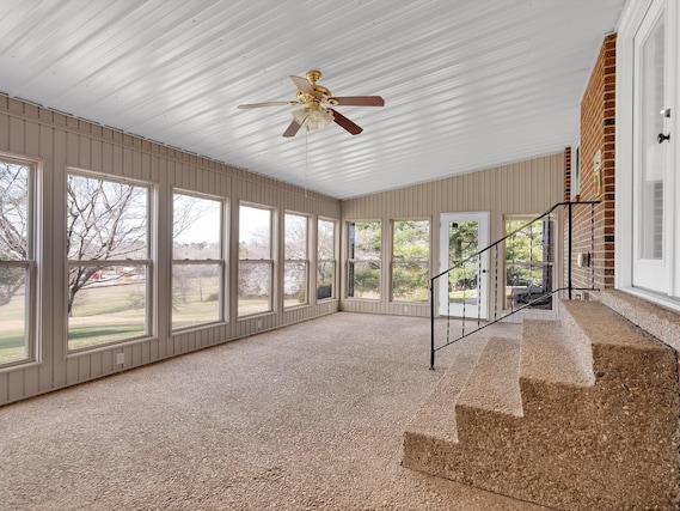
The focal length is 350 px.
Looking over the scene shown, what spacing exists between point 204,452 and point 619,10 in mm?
4262

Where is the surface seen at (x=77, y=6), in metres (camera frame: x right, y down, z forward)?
(-1.52, -1.44, 2.11)

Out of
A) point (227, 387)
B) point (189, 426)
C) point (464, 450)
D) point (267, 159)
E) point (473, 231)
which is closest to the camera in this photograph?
point (464, 450)

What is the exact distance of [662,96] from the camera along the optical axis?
6.41ft

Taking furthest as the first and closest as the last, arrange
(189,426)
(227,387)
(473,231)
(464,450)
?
(473,231) → (227,387) → (189,426) → (464,450)

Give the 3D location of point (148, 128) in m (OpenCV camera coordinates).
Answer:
(-2.08, -1.38, 3.93)

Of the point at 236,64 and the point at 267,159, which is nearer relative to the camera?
the point at 236,64

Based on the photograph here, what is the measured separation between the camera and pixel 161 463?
226 cm

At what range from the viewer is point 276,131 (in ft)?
13.5

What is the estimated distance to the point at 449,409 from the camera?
8.02ft

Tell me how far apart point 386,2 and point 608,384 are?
252cm

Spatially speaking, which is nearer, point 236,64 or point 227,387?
point 236,64

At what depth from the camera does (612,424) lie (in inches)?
66.1

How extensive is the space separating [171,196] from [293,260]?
271cm

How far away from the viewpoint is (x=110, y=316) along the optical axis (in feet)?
13.3

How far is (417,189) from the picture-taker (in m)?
7.46

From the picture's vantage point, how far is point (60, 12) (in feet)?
7.07

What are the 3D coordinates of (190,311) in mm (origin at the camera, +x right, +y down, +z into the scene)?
(-2032, 766, 4895)

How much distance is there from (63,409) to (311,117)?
3.22m

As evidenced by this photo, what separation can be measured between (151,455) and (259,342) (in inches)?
115

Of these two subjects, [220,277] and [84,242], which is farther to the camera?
[220,277]

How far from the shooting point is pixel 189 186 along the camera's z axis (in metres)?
4.78

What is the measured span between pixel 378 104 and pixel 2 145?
322cm
